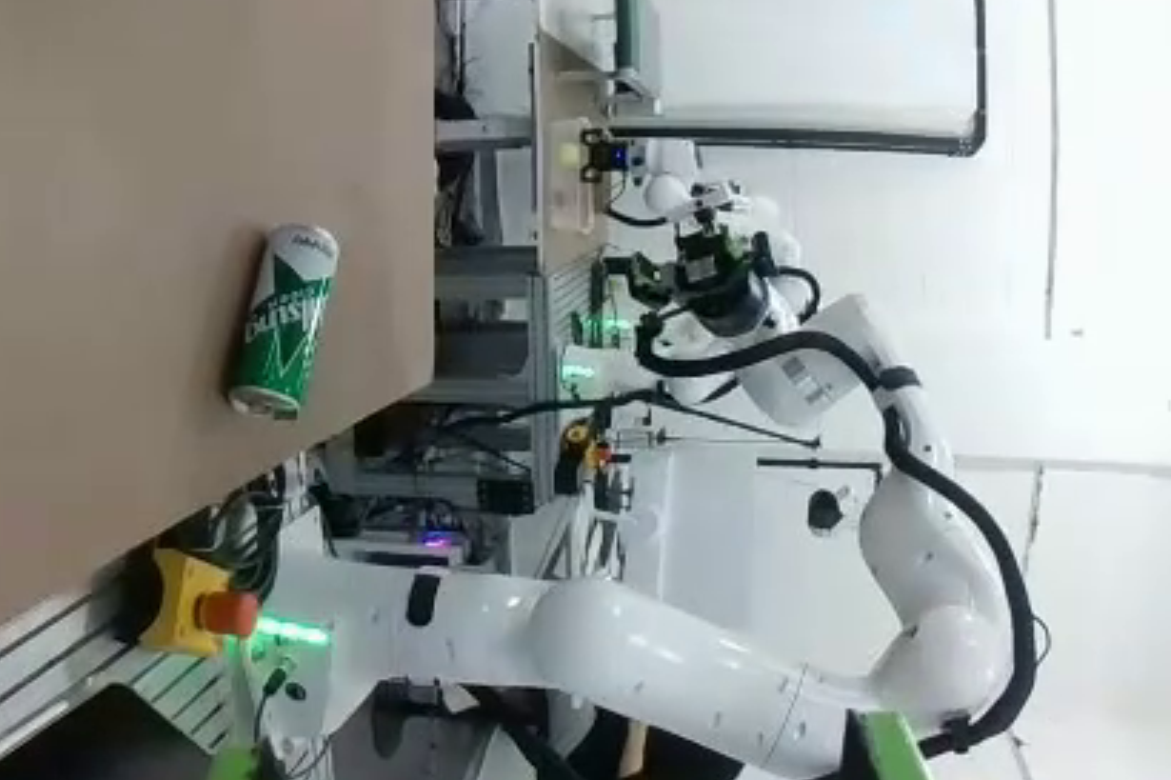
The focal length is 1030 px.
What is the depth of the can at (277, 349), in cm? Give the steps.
Physical size ≈ 13.5 cm
Opposite edges: (262, 417), (306, 228)
Size in the image = √((306 − 262)² + (417 − 228)²) = 194 px
Depth = focal length × physical size / size in the image = 1030 × 13.5 / 194 = 71.7 cm
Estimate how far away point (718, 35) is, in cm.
424.5
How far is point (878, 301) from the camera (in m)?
4.36
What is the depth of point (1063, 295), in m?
4.10
